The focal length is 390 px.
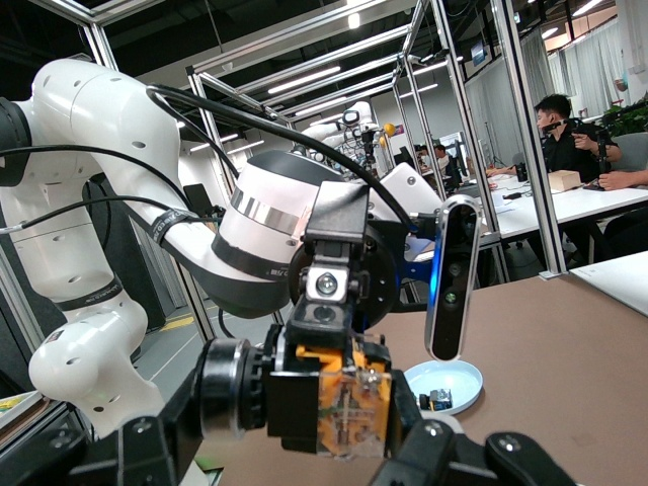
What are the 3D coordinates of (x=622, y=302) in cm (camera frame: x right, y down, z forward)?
(71.9, 14.0, 94.4)

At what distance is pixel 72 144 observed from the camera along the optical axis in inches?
17.80

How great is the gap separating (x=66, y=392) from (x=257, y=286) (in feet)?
1.421

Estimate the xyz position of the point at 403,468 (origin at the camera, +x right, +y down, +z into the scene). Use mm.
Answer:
(18, 52, 90)

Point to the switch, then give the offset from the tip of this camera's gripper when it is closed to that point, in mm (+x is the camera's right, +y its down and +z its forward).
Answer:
(349, 405), offset (19, -7, -35)

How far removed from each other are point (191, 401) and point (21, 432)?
159.9 centimetres

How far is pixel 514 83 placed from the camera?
111.7 centimetres

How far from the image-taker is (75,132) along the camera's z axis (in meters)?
0.438

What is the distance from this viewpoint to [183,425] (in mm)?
124

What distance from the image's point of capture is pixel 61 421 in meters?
1.431

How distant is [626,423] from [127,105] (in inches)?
32.78

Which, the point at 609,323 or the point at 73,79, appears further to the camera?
the point at 609,323

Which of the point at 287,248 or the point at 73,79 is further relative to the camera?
the point at 73,79

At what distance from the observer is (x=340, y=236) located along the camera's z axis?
0.555ft

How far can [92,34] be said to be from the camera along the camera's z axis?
4.165 feet

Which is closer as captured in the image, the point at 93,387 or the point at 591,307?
the point at 93,387

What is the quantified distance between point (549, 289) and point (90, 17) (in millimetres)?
1649

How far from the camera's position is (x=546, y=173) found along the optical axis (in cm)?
116.3
